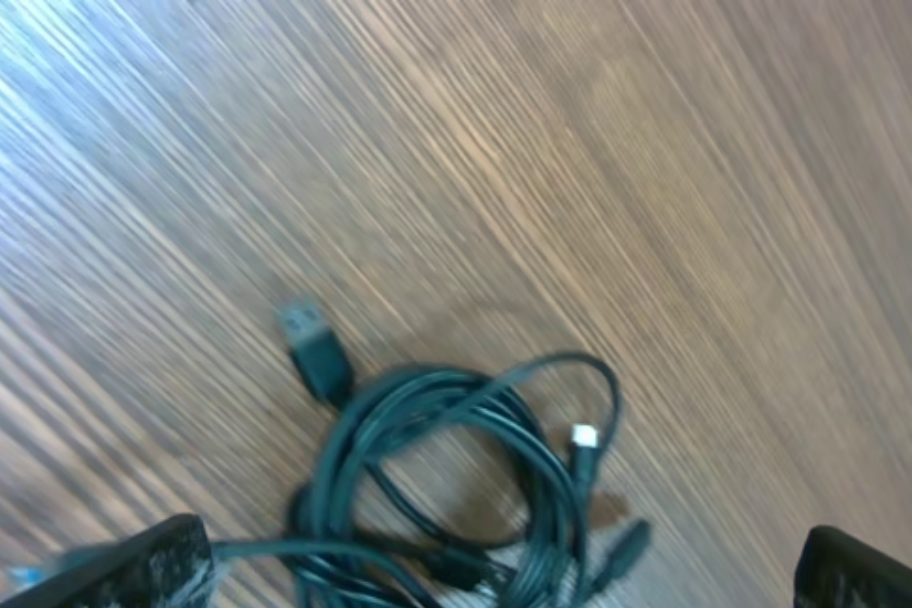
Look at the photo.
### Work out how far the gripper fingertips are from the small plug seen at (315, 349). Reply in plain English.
Around 0.108 meters to the small plug seen at (315, 349).

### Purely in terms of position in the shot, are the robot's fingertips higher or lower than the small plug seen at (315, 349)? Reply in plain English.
The robot's fingertips are lower in the shot.

